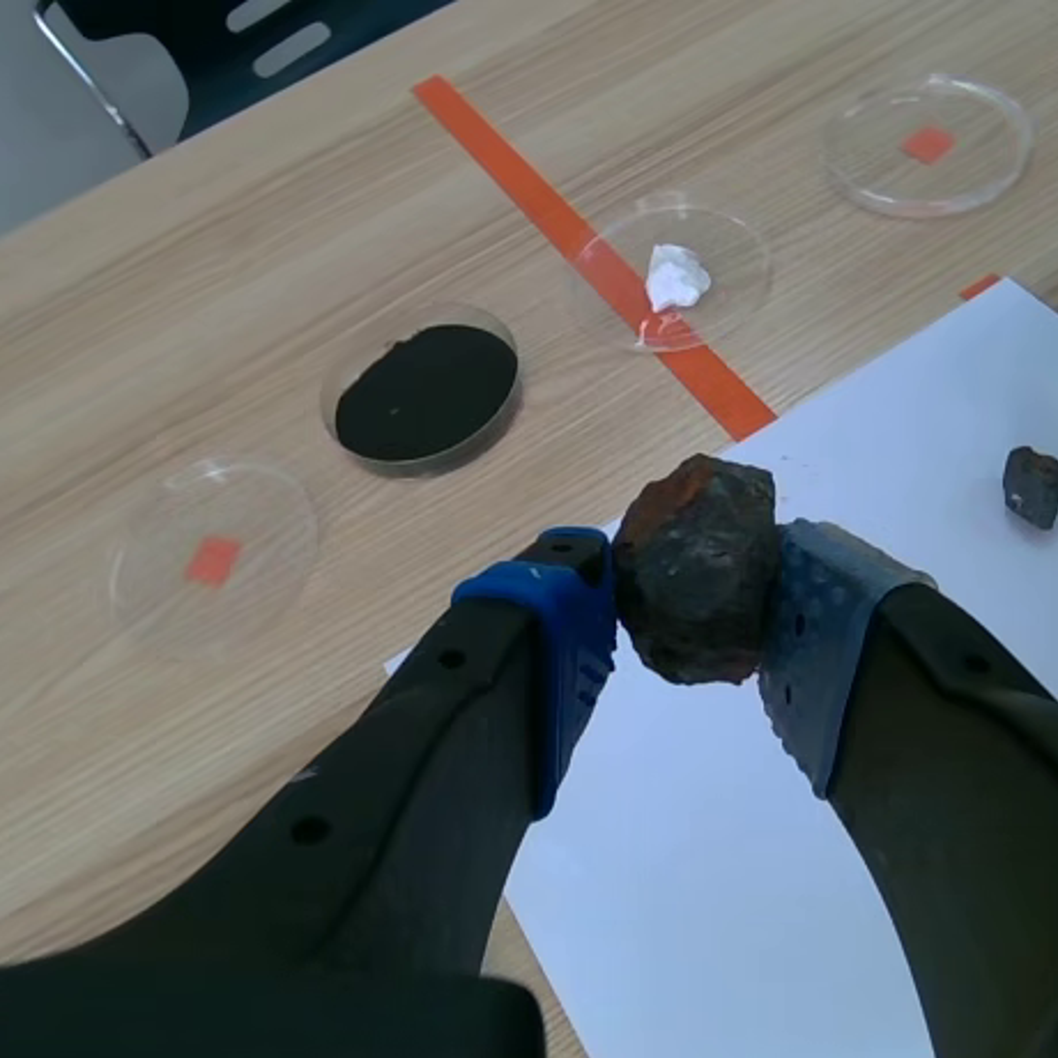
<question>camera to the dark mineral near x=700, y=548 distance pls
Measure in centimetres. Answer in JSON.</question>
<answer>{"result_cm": 12.4}</answer>
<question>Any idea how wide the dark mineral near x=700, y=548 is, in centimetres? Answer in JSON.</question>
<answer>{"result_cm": 2.3}</answer>
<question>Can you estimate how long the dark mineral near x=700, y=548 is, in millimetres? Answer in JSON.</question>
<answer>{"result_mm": 34}</answer>
